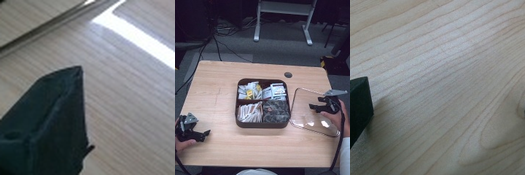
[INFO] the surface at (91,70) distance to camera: 7.0 in
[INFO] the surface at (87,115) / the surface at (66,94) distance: 3.2 in
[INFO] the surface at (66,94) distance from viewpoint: 3.4 in
